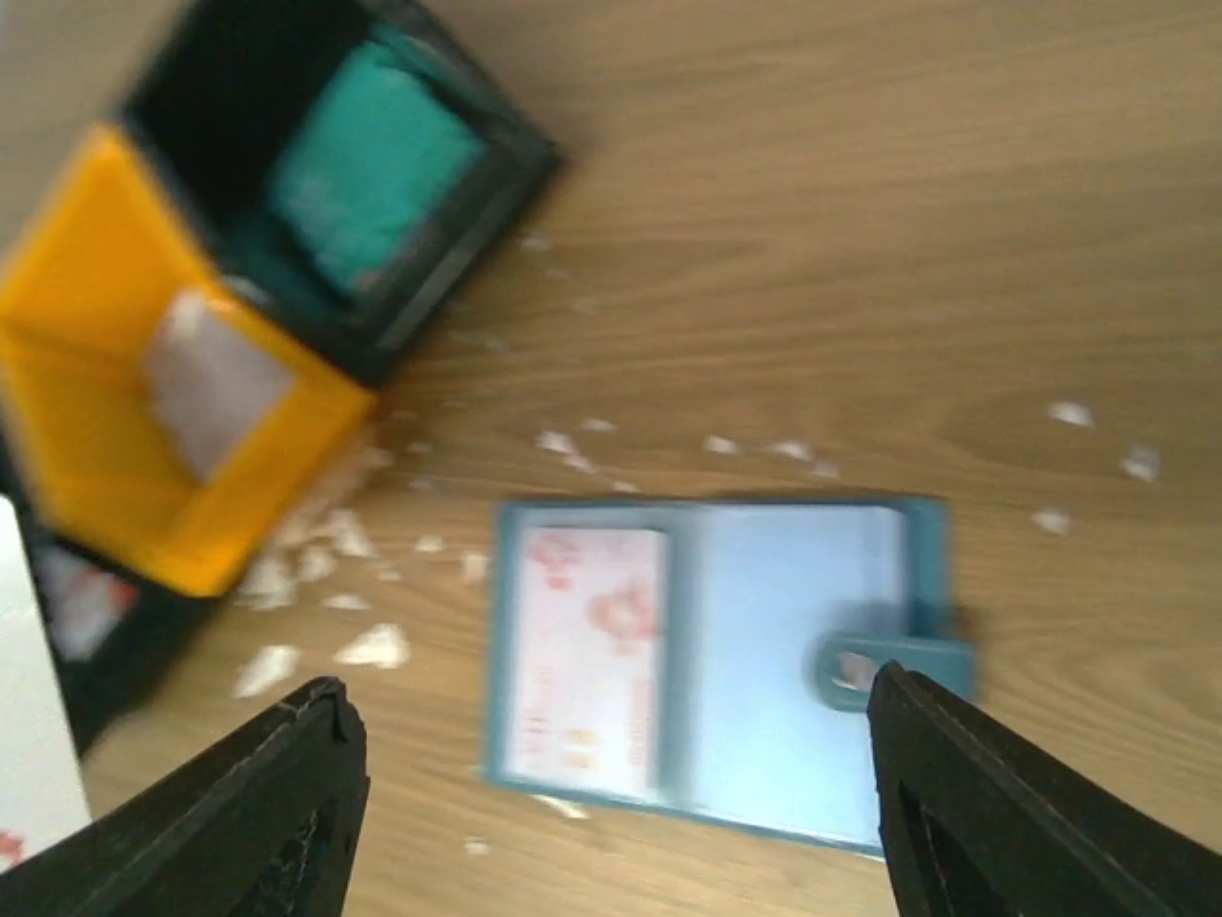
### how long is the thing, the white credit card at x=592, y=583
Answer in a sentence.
The true length of the white credit card at x=592, y=583, not its pixel size, is 3.4in.

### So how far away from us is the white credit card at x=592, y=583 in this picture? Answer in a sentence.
From where the picture was taken, the white credit card at x=592, y=583 is about 10.2in away.

